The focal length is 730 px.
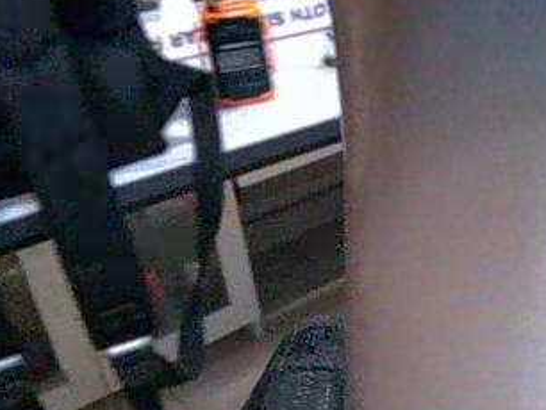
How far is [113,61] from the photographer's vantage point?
52.7 centimetres

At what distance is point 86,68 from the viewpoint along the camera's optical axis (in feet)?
1.671

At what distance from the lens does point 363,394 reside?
59mm

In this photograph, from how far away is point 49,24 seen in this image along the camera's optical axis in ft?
1.305

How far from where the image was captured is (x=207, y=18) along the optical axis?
0.658 meters

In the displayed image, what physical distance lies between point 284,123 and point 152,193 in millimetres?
133

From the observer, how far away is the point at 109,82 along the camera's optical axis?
0.523m

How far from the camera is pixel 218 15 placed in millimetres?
660

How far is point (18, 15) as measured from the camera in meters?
0.390

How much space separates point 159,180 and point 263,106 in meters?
0.170

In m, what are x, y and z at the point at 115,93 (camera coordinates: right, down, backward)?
(-0.106, -0.075, -0.527)

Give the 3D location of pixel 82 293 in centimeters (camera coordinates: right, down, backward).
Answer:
(-11.0, 5.3, -44.2)

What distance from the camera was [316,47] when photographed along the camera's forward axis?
869mm

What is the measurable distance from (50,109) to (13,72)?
2.5 centimetres

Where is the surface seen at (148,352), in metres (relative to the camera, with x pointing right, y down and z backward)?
(-0.079, 0.096, -0.477)
